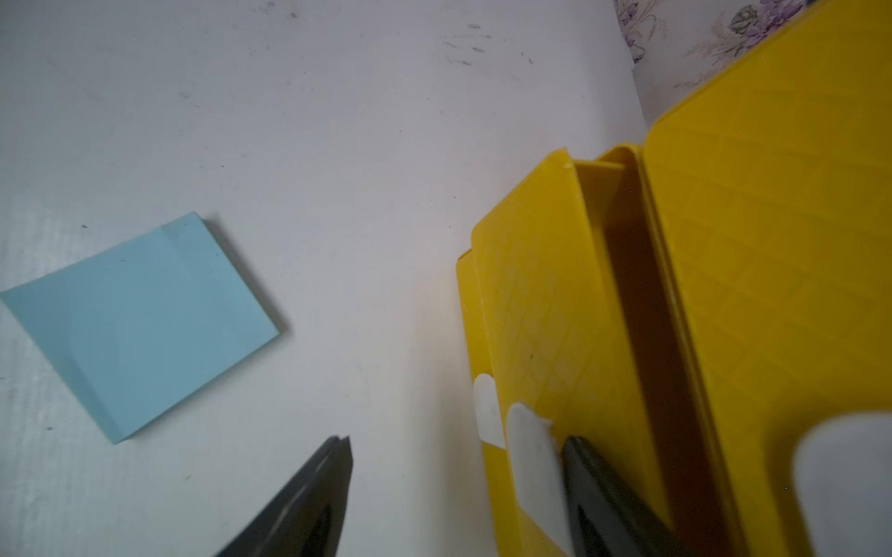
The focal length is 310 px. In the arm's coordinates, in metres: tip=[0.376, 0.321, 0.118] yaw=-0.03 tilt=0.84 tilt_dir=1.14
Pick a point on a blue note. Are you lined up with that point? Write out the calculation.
Blue note: at (144, 320)
Where the gripper would land if it went straight down: (378, 414)
Offset right in the image ~ -0.120 m
Offset up in the image ~ 0.045 m
Image right, in the arm's axes = (cos(yaw), sin(yaw)) = (cos(-0.03), sin(-0.03)) = (1.000, -0.030)
Image up, in the arm's axes = (-sin(yaw), cos(yaw)) = (0.030, 1.000)
Move = offset right * image right + offset up * image up = -0.120 * (1.000, -0.030) + 0.045 * (0.030, 1.000) = (-0.119, 0.049) m
Target = tip + move = (0.376, 0.321) + (-0.119, 0.049) = (0.257, 0.370) m
Length of the move = sqrt((-0.119)**2 + 0.049**2) = 0.129 m
Lined up (within 0.02 m)? 0.129 >= 0.02, so no
